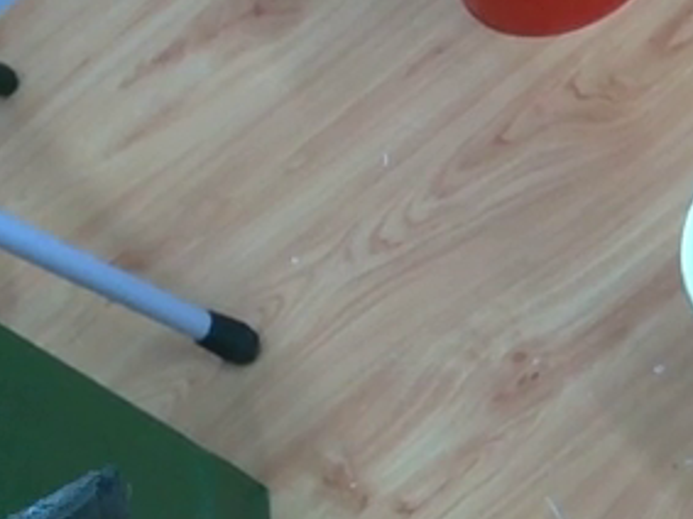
The spot at pixel (366, 74) sits 55 centimeters from the camera.
The spot at pixel (307, 150) appears at a camera distance of 54 centimeters.
Looking at the spot at pixel (689, 55) and the spot at pixel (446, 20), what sits nearer the lens is the spot at pixel (689, 55).
The distance between the camera and the spot at pixel (150, 248) comes out to 55 centimeters.
The distance from the camera to the spot at pixel (442, 130) is 51 centimeters.
The distance of the spot at pixel (442, 130) from the spot at pixel (446, 20) is about 7 centimeters.
The spot at pixel (194, 175) is at a depth of 56 centimeters.
